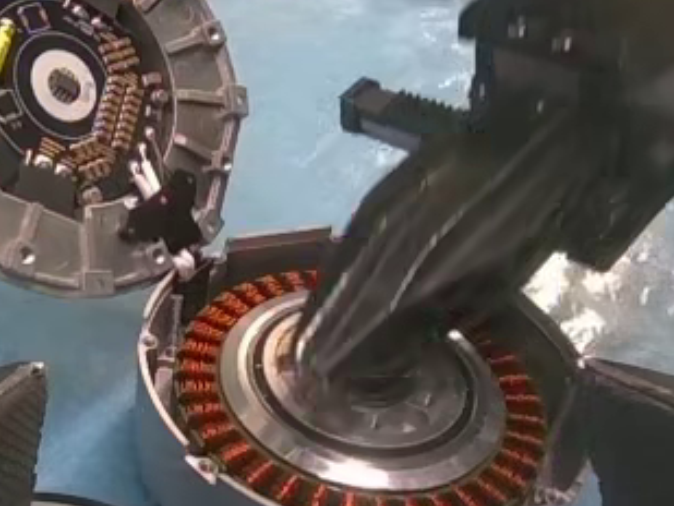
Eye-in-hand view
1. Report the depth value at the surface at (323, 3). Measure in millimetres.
466 mm
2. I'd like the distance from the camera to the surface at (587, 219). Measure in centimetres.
18.1 cm
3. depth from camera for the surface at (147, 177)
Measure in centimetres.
19.3 cm
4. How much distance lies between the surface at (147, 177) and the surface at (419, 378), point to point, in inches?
3.0 in
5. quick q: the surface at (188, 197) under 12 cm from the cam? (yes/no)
no
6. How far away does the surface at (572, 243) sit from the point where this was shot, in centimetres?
18.4 cm
